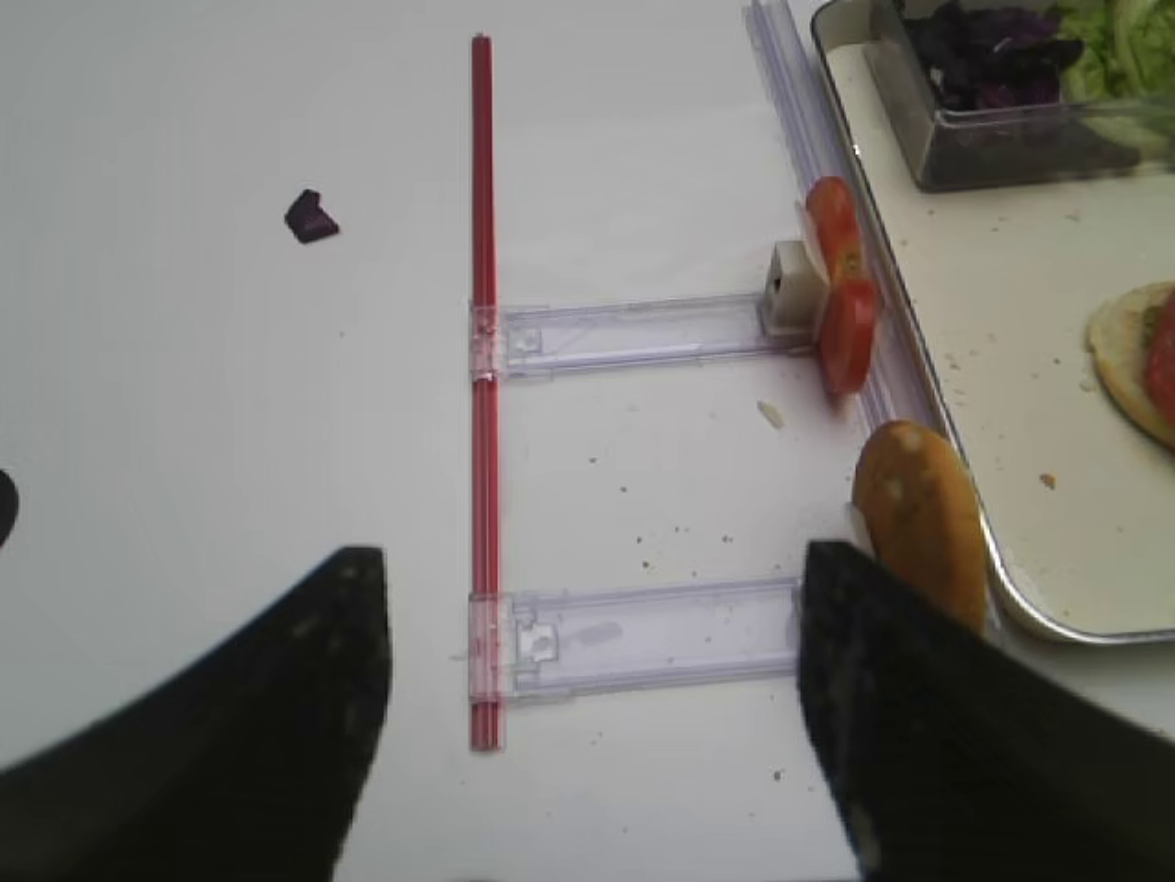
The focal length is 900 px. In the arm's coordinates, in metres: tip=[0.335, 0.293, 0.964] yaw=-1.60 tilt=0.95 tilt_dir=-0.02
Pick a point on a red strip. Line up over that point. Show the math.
Red strip: at (487, 715)
Going straight down, the gripper lands at: (592, 831)
Gap right in the picture: about -0.036 m
Gap up in the picture: about 0.037 m
Picture right, in the arm's axes = (cos(yaw), sin(yaw)) = (cos(-1.60), sin(-1.60)) = (-0.029, -1.000)
Picture up, in the arm's axes = (-sin(yaw), cos(yaw)) = (1.000, -0.029)
Move = gap right * picture right + gap up * picture up = -0.036 * (-0.029, -1.000) + 0.037 * (1.000, -0.029) = (0.038, 0.035) m
New position = tip + move = (0.335, 0.293) + (0.038, 0.035) = (0.373, 0.328) m
Length of the move = sqrt(0.038^2 + 0.035^2) = 0.052 m
Already lined up (within 0.02 m)? 0.052 >= 0.02, so no
